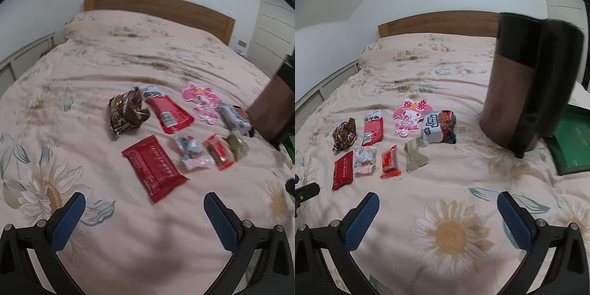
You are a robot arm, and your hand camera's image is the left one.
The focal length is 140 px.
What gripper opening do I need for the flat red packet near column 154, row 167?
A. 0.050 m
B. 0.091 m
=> A. 0.050 m
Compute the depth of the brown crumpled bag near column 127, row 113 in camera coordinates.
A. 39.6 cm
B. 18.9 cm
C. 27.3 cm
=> B. 18.9 cm
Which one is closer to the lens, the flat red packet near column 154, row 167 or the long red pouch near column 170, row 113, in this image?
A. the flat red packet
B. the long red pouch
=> A. the flat red packet
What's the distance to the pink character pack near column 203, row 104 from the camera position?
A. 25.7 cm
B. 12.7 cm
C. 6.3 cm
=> A. 25.7 cm
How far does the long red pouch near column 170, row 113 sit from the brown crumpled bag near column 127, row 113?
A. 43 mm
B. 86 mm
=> B. 86 mm
